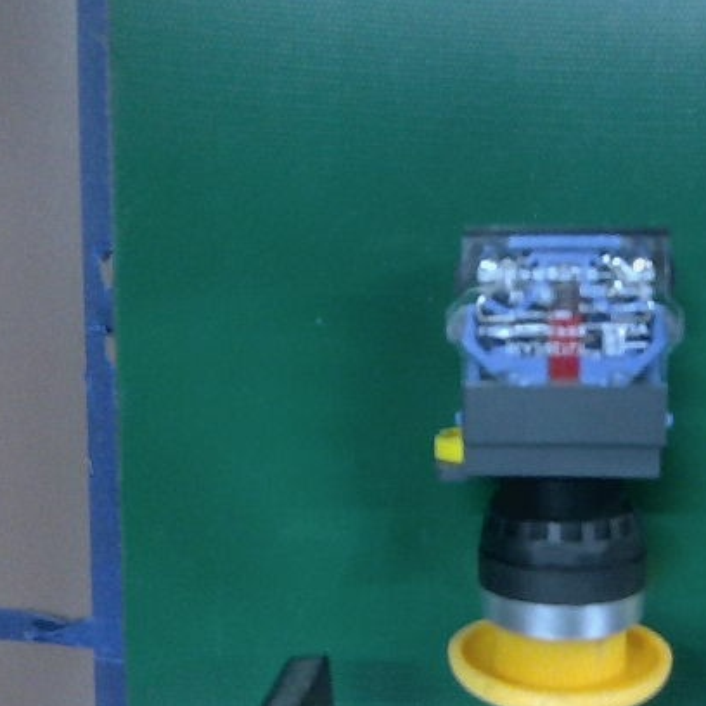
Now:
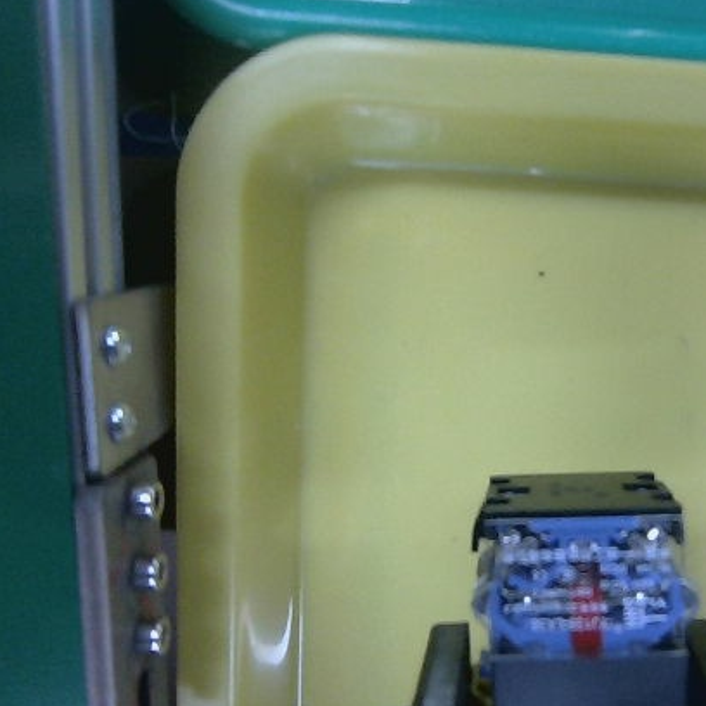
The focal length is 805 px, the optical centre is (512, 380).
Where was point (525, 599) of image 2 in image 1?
moved
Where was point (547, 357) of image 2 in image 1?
out of view
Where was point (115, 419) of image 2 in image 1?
out of view
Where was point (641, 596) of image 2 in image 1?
moved
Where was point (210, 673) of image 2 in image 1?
out of view
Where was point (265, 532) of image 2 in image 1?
out of view
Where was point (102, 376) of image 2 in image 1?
out of view
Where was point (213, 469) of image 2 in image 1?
out of view
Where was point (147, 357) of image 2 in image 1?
out of view
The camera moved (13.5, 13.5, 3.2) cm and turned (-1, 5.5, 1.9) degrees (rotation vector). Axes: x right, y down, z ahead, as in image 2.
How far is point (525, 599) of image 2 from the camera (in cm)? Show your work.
In image 1: it moved, so can't triangulate
Depth ≈ 14.4 cm
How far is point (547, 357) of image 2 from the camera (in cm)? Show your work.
In image 1: out of view, so can't triangulate
Depth ≈ 22.1 cm
